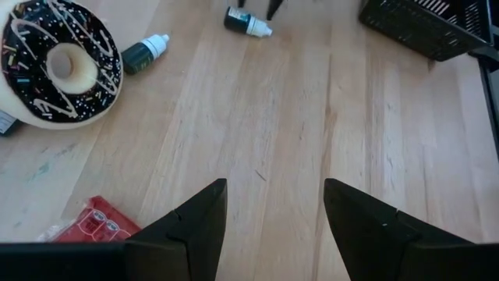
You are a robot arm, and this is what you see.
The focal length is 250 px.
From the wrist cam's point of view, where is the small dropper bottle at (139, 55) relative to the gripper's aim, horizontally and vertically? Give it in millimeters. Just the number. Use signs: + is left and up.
(103, 52)
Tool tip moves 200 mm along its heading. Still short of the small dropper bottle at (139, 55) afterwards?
no
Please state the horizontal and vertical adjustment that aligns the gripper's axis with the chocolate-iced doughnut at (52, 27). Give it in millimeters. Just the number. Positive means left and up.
(125, 69)
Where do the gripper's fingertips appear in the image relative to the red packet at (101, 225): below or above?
above
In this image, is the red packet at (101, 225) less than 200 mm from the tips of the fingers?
yes
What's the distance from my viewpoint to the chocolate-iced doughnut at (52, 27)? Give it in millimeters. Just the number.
144
